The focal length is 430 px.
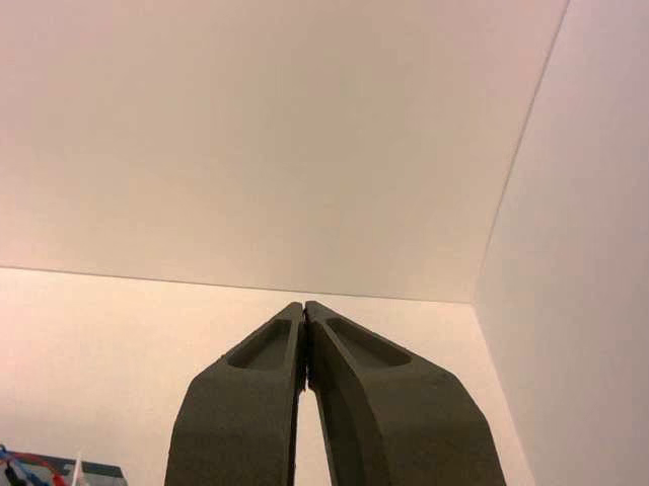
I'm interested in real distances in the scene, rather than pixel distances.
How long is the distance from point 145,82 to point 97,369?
40.7 cm

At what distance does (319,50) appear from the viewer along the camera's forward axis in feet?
1.787

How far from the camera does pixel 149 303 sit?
27.35 inches

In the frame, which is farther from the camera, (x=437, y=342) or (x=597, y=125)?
(x=437, y=342)

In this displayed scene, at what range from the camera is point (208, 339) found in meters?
0.641

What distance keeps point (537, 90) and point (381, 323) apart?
1.280ft

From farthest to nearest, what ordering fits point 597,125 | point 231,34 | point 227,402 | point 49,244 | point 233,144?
point 49,244 → point 233,144 → point 231,34 → point 597,125 → point 227,402

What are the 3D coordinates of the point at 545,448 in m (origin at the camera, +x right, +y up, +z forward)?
(0.252, -0.237, 0.523)

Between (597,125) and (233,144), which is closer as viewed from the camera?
(597,125)

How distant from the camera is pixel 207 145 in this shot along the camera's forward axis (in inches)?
24.01

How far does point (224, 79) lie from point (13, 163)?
1.228 ft

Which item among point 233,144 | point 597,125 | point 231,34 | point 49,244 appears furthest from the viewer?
point 49,244

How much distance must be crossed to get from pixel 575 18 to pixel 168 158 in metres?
0.543

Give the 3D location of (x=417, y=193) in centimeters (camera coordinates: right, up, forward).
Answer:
(13.3, 7.2, 64.4)

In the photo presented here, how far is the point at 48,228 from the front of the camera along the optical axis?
690 mm

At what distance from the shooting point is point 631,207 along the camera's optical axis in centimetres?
42.5

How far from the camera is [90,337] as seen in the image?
0.623 metres

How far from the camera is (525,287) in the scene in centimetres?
58.6

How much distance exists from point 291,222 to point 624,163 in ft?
1.352

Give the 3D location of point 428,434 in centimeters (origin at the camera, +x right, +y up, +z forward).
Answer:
(1.7, -3.1, 7.2)

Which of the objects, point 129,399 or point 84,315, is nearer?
point 129,399

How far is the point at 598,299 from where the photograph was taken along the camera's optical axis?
45.8 centimetres

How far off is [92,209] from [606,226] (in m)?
0.690
